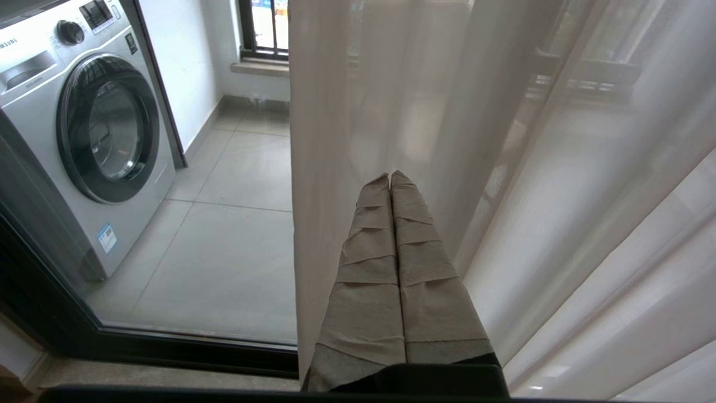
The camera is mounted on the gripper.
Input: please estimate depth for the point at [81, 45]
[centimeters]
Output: 101.4
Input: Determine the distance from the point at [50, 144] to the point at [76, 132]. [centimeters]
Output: 7.8
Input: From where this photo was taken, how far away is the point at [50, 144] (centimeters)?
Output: 95.1
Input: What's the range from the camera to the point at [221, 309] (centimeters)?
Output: 125.7
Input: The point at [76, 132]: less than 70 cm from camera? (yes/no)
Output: No
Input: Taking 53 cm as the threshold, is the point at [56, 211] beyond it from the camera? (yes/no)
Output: Yes
